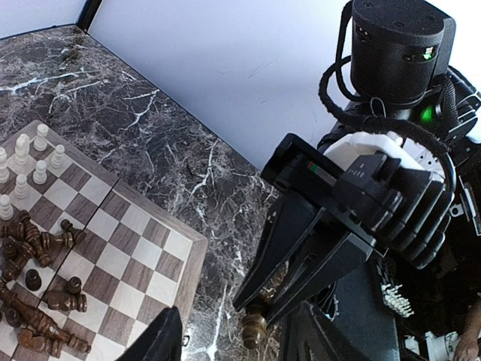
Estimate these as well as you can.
Estimate the straight-line distance from the gripper tips to the board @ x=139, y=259. (in centimetres) 19.9 cm
